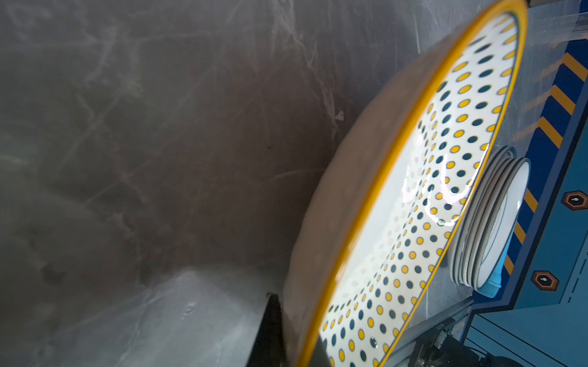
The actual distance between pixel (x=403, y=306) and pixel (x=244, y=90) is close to 19.5 cm.
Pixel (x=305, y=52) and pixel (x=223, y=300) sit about 12.6 cm from each other.
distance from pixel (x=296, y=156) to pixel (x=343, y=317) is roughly 11.1 cm
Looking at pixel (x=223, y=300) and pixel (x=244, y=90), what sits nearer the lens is pixel (x=244, y=90).
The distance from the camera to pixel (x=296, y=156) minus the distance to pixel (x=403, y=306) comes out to -6.6 cm.
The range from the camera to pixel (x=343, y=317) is 16.0 cm.
